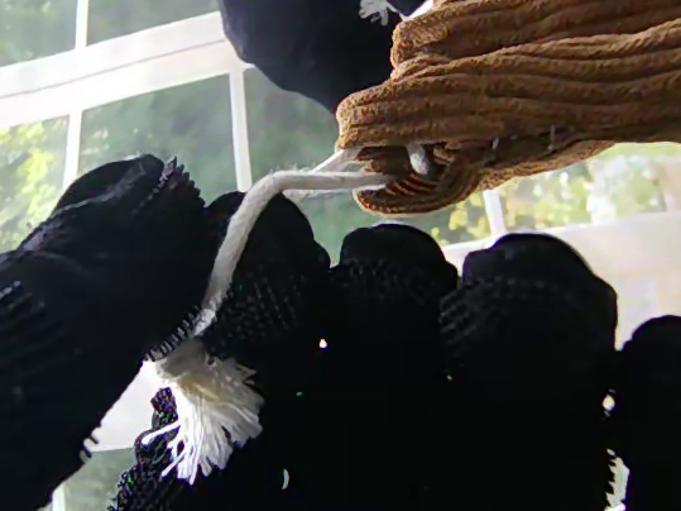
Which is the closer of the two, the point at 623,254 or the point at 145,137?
the point at 623,254

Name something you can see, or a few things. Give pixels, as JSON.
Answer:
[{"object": "white cord", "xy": [231, 248]}]

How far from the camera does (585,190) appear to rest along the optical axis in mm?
569

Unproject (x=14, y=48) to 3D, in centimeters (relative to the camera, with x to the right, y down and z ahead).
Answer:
(-35.4, -22.4, 71.4)

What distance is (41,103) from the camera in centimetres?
68.1

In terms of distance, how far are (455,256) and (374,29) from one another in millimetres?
311

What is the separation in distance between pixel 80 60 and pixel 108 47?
3.2 centimetres

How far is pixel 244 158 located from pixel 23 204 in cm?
22.1

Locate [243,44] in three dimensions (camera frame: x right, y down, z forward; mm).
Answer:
(-41, -88, 284)

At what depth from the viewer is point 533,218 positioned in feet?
1.871

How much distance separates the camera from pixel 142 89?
0.666m

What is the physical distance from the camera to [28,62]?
704mm

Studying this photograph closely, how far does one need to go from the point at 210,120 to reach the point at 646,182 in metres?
0.379

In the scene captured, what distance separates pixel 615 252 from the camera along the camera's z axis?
551 millimetres

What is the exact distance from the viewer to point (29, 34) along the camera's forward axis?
28.31 inches

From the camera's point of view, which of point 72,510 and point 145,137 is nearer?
point 72,510

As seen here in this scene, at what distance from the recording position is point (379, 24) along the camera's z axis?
28.9cm
